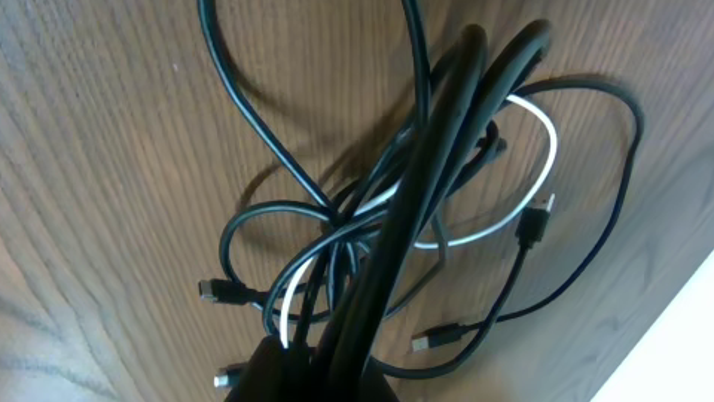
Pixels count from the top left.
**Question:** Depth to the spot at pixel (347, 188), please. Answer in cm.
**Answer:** 24

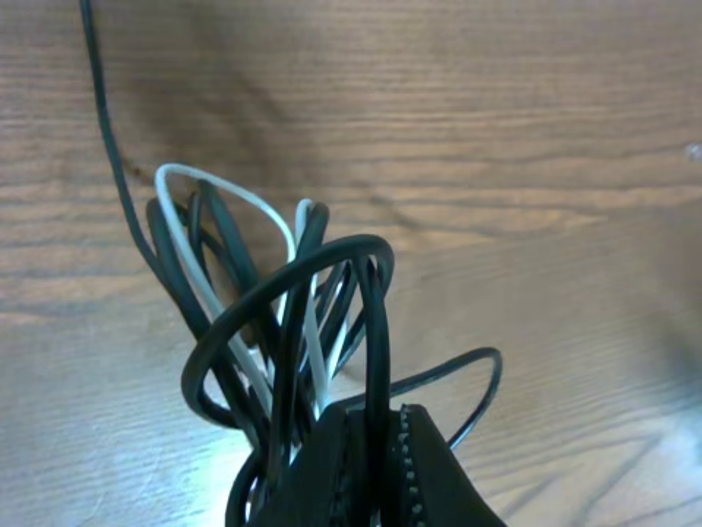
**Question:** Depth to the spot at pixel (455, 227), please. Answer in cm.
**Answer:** 32

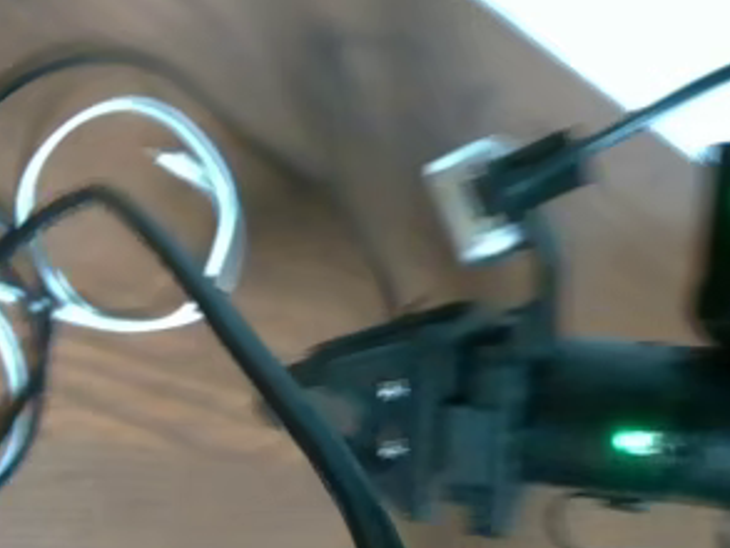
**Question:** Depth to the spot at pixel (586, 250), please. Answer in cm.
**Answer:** 69

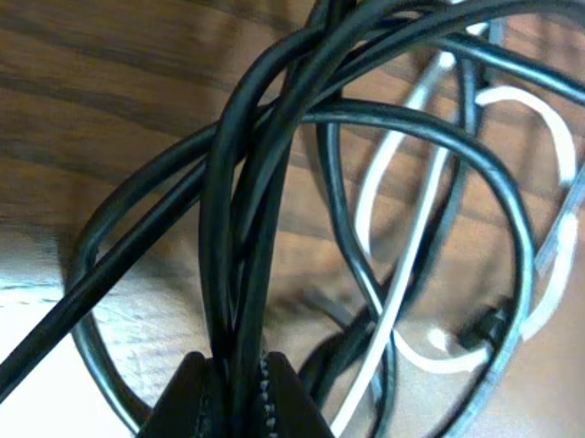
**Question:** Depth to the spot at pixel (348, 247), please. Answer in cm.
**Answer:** 13

